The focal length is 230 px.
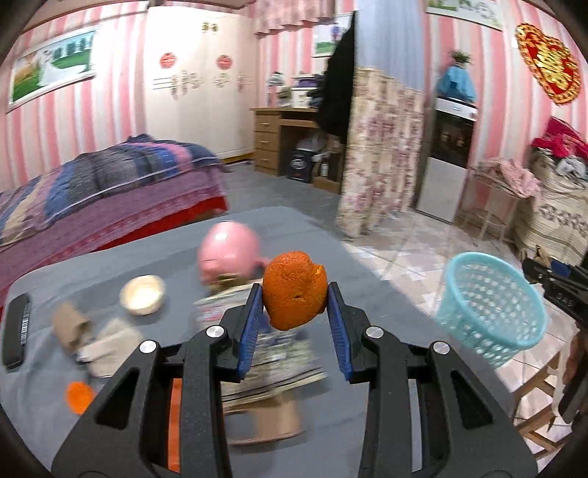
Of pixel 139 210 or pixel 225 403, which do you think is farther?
pixel 139 210

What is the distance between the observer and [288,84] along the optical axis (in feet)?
7.53

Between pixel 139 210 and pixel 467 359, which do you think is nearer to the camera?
pixel 467 359

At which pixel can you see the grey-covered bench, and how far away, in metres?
(316,235), 0.412 metres

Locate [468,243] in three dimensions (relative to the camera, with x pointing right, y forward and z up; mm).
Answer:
(1319, 1345, -71)

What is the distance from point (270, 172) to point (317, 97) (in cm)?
97.8

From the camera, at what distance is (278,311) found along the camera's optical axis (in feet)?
0.35

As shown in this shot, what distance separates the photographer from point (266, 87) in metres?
2.48

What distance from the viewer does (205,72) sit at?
2010 mm

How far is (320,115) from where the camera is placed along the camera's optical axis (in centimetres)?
162.4

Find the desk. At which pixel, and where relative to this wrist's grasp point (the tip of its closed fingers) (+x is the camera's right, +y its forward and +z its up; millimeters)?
[366,293], offset (100, 161, -47)

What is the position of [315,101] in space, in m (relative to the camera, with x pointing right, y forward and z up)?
(0.191, 1.730, 1.151)

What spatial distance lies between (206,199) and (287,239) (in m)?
0.96

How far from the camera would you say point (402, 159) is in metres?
1.33

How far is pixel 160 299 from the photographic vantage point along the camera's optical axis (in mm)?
252

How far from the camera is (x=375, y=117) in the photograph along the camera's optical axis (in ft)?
3.06

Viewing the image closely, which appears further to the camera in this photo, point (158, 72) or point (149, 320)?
point (158, 72)

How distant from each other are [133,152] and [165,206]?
1.475 ft

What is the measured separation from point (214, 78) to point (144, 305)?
2815 mm
